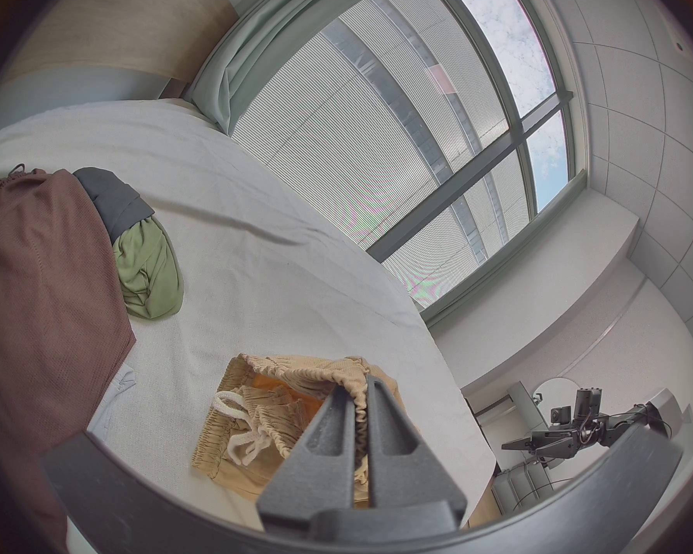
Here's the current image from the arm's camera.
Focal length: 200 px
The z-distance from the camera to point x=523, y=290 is 60 in.
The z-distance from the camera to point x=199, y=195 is 15 in.
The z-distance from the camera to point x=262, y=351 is 12 in.
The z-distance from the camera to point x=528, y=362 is 61 in.
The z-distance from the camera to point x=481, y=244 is 66 in.
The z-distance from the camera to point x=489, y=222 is 60 in.
